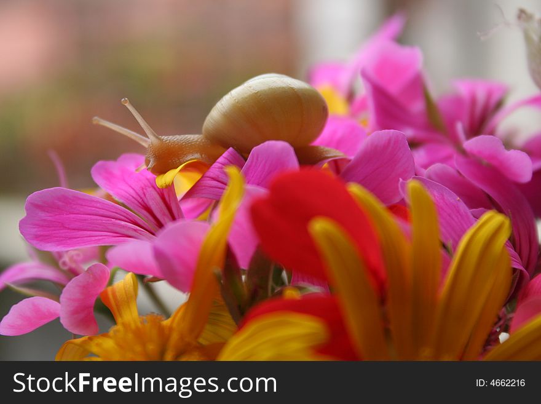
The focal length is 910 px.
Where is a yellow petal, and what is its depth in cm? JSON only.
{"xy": [206, 269], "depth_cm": 13.1}
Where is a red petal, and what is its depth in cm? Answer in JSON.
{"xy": [297, 215], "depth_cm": 12.6}
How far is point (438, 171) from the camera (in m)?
0.163
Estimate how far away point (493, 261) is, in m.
0.131
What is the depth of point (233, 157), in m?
0.155
